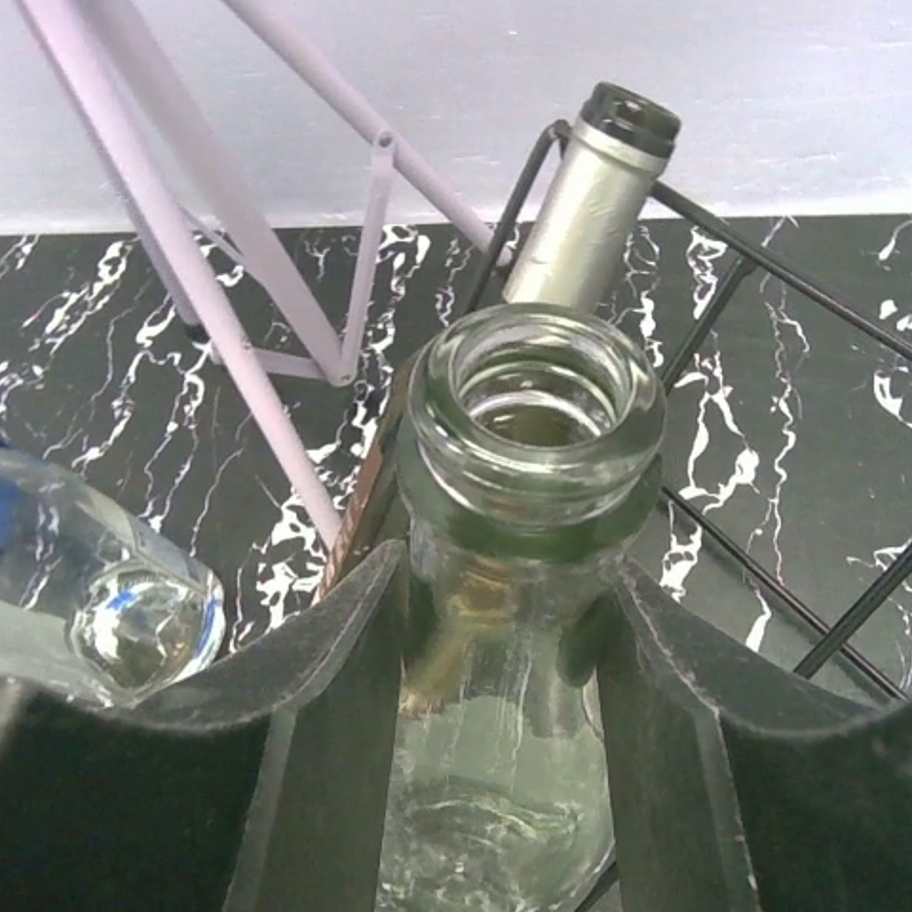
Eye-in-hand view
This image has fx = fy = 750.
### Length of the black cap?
about 1.0 inches

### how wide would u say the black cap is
about 0.5 inches

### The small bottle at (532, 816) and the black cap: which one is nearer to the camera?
the small bottle

